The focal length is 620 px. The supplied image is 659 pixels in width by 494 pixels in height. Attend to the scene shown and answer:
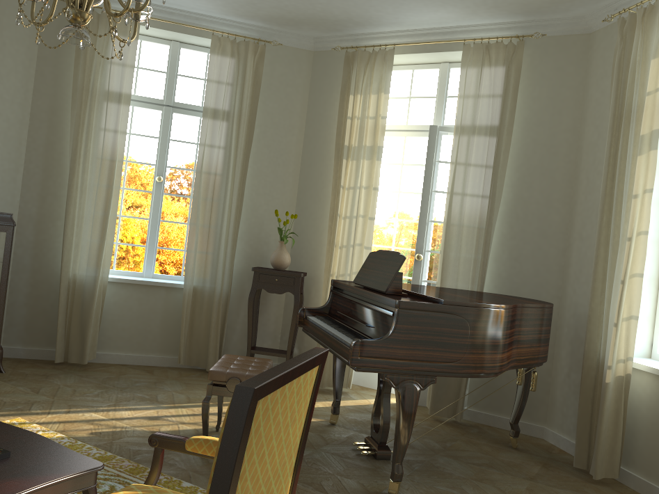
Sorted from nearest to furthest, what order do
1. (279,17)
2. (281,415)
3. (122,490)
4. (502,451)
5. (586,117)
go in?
(281,415) → (122,490) → (502,451) → (586,117) → (279,17)

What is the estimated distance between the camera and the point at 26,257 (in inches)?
236

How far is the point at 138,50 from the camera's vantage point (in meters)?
6.49

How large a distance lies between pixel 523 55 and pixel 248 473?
5.00 meters

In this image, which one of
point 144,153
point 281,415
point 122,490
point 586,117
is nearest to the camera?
point 281,415

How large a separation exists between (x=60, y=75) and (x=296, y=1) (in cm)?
242

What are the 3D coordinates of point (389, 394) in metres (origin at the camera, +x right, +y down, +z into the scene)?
(0.42, 1.03, 4.32)

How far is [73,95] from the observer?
19.3ft

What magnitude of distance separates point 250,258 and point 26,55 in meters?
2.89

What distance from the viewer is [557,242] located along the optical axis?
529cm

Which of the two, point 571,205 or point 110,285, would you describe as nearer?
point 571,205

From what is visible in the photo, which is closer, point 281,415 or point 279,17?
point 281,415

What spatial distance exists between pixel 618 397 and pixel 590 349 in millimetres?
419

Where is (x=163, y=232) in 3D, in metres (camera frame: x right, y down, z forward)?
(-1.78, -0.16, 6.62)

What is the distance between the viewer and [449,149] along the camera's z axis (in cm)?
592

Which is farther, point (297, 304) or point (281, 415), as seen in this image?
point (297, 304)

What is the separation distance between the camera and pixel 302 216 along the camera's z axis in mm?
6602

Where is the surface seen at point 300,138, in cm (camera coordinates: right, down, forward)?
(-31, -117, 664)

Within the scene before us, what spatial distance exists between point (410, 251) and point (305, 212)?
1195 mm

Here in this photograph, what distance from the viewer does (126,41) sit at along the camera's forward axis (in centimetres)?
279

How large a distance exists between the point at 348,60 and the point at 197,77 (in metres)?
1.67

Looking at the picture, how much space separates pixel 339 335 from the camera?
4028 mm

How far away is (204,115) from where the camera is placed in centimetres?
620
